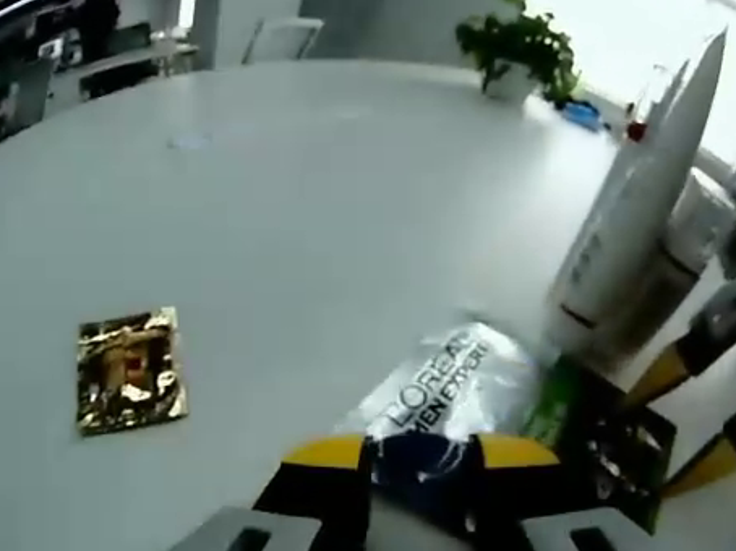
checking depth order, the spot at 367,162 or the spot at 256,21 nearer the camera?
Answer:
the spot at 367,162
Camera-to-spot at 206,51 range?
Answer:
203.7 centimeters
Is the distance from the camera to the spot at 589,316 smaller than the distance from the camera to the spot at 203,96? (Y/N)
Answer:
Y
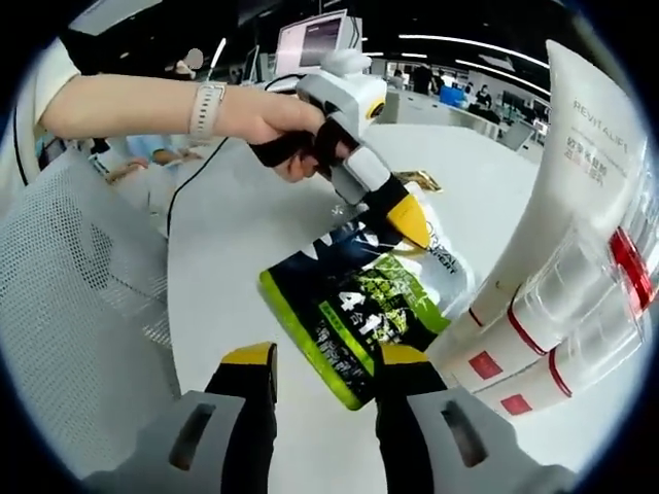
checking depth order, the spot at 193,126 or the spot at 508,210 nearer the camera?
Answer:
the spot at 193,126
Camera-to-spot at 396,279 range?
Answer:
16.0 centimeters
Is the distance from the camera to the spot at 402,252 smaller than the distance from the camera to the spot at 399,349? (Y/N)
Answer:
N
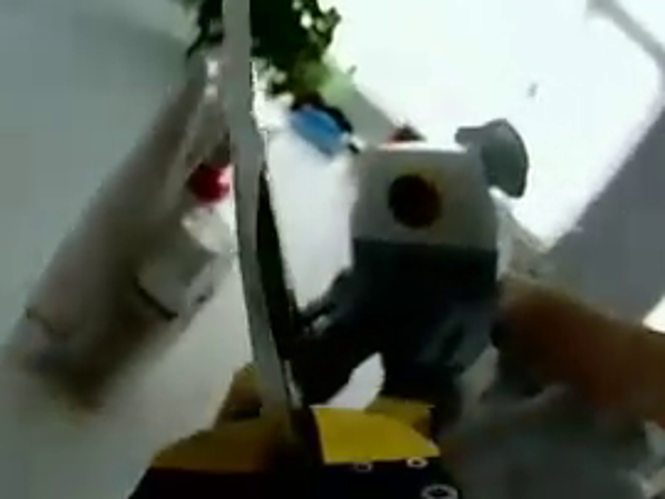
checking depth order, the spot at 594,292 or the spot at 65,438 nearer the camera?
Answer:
the spot at 65,438
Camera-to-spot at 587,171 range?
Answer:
227.8 centimeters
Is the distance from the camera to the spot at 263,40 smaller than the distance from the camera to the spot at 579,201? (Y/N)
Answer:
Y
